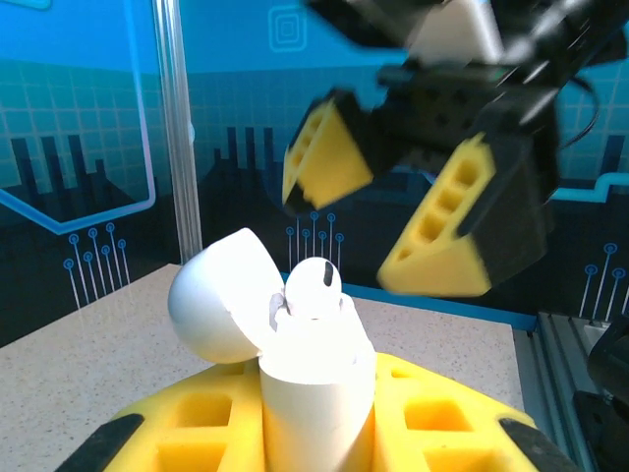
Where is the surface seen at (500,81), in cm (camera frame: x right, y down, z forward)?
(7.2, -6.0, 14.7)

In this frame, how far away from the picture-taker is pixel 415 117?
0.669ft

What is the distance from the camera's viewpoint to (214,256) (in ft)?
0.21

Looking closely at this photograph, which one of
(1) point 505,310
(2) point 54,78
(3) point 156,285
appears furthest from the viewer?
(3) point 156,285

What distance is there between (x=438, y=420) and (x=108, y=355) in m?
0.59

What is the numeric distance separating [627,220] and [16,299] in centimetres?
92.9

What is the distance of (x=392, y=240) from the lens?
0.72 metres

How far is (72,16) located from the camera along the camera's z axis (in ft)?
1.99

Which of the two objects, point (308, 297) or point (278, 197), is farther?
point (278, 197)

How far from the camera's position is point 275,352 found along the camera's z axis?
67mm

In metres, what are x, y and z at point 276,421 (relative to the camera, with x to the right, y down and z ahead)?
(-0.006, 0.031, 0.064)

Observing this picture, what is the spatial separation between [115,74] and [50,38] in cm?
11.4

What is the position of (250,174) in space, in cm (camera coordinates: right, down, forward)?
(-13.4, -12.7, 79.9)

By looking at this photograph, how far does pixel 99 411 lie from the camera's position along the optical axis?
44.0 centimetres

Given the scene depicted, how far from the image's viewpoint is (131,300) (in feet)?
2.29

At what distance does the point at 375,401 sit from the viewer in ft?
0.22

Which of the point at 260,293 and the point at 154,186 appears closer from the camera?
the point at 260,293

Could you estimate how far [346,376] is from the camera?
6.1cm

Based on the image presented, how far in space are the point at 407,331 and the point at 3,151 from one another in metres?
0.65

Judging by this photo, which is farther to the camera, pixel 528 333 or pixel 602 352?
pixel 528 333

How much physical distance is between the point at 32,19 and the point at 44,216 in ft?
0.95

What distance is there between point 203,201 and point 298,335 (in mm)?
835

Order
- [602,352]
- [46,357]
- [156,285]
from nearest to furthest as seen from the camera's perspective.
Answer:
[602,352], [46,357], [156,285]
